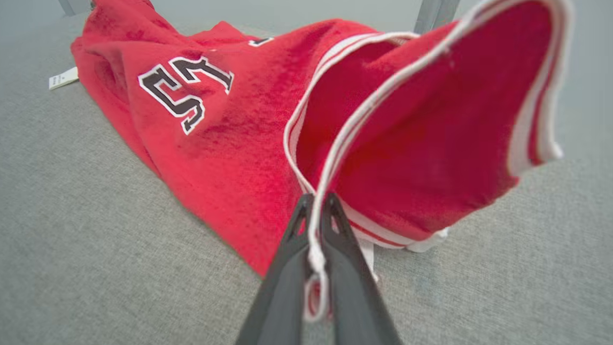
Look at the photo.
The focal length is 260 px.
Depth estimate for the surface at <28, 266>, please. (Unit: meters) Tell me briefly.
About 0.149 m from the camera.
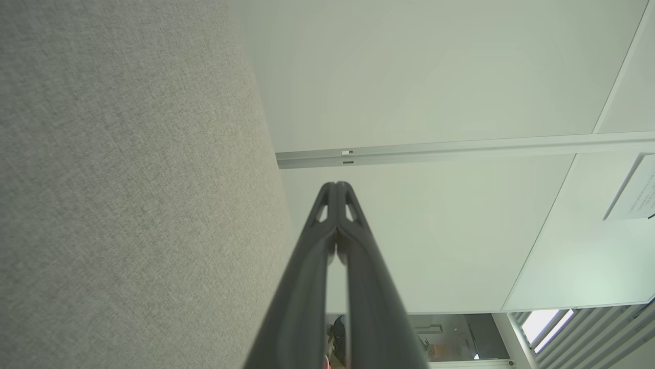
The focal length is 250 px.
Depth estimate for the surface at <446, 31>, please. (Unit: meters) Tell me briefly.
About 0.562 m from the camera.
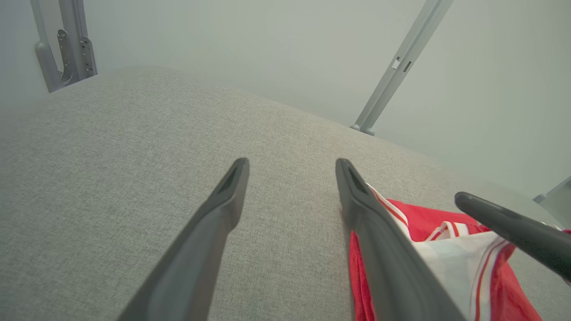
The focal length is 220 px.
Depth estimate for the surface at <412, 130>, please. (Unit: meters) Tell me briefly.
About 0.790 m from the camera.
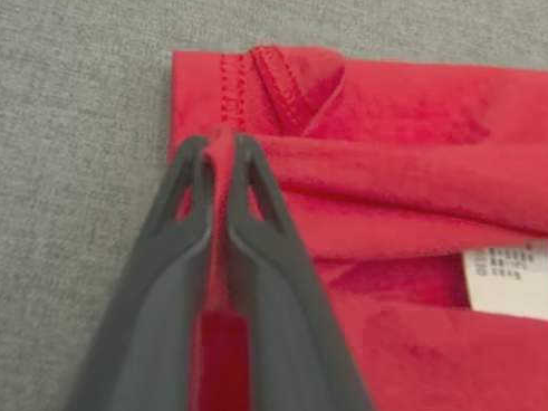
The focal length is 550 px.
Depth estimate for the surface at <208, 16>, please. (Unit: meters) Tell me briefly.
About 0.147 m from the camera.
